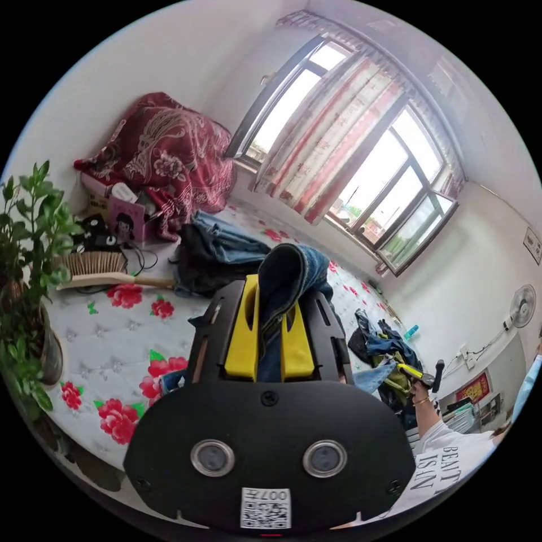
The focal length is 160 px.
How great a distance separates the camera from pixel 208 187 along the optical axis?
0.993 m

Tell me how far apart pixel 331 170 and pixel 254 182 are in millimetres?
840

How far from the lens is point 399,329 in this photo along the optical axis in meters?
1.742

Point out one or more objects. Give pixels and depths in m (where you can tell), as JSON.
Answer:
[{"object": "green potted plant", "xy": [29, 254]}, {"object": "light blue denim jeans", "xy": [293, 276]}, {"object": "dark red patterned blanket", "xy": [164, 153], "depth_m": 0.505}, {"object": "wooden-handled brush", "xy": [101, 267]}]

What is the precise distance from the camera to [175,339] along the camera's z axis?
1.545 feet

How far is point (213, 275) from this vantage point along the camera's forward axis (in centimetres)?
62.0

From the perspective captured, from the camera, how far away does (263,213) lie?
5.912 ft

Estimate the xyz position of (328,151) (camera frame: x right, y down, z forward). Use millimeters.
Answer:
(596, -1312, 1315)

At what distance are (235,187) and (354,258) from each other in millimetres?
1972

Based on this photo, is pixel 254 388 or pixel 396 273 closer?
pixel 254 388

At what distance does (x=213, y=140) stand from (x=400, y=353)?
2.126 m

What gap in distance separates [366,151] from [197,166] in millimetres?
1641

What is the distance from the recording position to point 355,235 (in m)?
2.277

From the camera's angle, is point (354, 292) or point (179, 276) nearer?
point (179, 276)

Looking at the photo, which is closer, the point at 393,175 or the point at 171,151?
the point at 171,151

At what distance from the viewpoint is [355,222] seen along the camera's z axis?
7.213 ft

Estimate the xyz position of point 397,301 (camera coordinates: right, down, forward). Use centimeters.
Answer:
(212.4, 44.5, 217.5)

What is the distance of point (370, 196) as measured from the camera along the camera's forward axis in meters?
1.924
